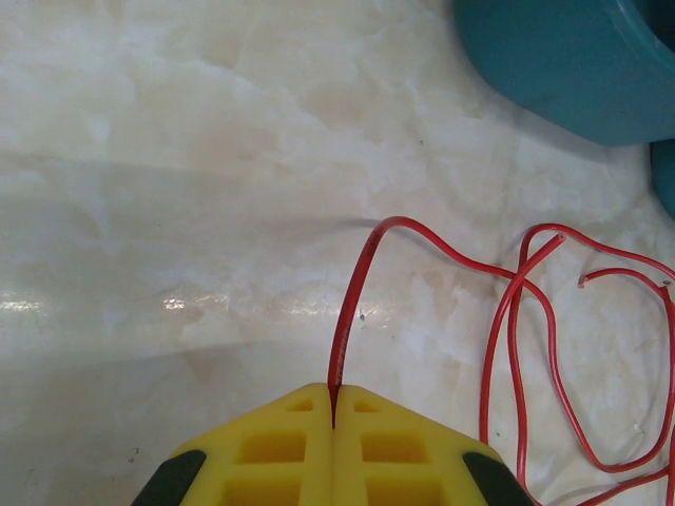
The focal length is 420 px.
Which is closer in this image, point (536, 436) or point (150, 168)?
point (150, 168)

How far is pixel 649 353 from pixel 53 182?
30.0 centimetres

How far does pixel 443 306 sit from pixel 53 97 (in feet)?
0.481

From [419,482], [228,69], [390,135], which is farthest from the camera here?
[390,135]

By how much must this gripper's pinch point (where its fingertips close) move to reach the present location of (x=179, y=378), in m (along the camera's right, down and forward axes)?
(-0.045, 0.001, 0.026)

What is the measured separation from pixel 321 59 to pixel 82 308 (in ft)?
0.364

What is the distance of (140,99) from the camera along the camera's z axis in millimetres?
118

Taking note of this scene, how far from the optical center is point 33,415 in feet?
0.339

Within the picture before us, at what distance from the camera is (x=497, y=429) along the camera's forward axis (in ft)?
0.588

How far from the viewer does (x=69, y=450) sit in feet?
0.349

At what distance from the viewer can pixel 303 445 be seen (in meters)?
0.072

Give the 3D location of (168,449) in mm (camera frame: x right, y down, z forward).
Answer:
(-46, 55, 118)

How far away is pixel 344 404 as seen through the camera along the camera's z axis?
0.266ft

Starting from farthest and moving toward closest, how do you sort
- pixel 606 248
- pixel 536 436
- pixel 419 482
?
pixel 606 248, pixel 536 436, pixel 419 482

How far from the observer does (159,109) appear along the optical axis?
0.396 ft

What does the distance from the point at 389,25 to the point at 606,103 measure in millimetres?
91

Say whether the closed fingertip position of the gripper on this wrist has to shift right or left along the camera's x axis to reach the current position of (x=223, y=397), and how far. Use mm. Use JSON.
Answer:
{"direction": "left", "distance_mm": 33}

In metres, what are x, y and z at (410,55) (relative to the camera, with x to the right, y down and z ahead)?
(0.032, -0.081, 0.166)

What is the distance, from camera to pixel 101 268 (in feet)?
0.367

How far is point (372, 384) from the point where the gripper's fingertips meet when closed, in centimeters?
6.0

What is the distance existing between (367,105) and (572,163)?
126mm

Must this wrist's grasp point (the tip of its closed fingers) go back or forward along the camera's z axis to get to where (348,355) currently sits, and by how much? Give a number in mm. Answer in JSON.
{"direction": "forward", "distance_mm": 53}

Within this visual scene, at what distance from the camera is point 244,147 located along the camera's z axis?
13.2 cm

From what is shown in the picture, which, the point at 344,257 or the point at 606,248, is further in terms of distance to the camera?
the point at 606,248

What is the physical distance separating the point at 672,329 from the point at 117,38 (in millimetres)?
318

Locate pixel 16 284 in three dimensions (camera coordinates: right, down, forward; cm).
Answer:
(-7.9, 0.7, 10.3)

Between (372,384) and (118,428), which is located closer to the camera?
(118,428)
